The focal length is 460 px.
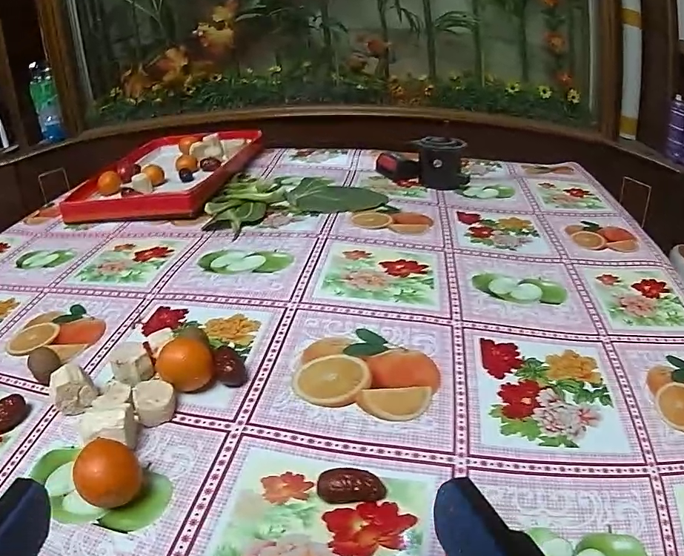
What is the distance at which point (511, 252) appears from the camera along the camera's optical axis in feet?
1.412

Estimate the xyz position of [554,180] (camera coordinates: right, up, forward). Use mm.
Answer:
(314, 149, 606)

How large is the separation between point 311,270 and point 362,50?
1.160 metres

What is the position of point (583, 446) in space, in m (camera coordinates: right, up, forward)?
(0.143, -0.086, 0.222)

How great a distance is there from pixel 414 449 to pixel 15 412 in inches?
9.42

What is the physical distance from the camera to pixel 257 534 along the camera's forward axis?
177 mm

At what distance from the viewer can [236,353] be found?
0.269 m

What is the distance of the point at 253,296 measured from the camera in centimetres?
35.2

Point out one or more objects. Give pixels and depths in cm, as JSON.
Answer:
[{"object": "table", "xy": [393, 279], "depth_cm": 37.9}]

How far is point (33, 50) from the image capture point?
131.7cm

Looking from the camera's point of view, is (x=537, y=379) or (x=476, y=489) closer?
(x=476, y=489)

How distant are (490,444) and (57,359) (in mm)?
277

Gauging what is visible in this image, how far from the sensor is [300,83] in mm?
1363

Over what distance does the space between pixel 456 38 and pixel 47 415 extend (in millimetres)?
1452

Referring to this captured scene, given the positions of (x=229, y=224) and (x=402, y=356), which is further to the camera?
(x=229, y=224)

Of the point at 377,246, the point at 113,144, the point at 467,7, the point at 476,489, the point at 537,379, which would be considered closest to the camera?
the point at 476,489

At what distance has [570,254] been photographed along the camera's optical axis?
424 millimetres

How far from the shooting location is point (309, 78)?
1353 millimetres
